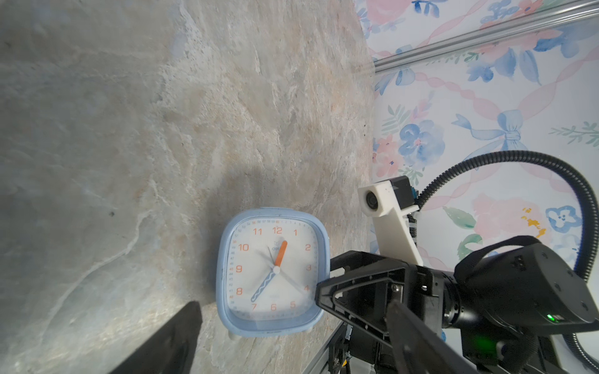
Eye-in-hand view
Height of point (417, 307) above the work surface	15.1 centimetres
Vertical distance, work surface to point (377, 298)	12.2 centimetres
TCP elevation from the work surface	10.5 centimetres
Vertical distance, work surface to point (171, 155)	0.0 centimetres
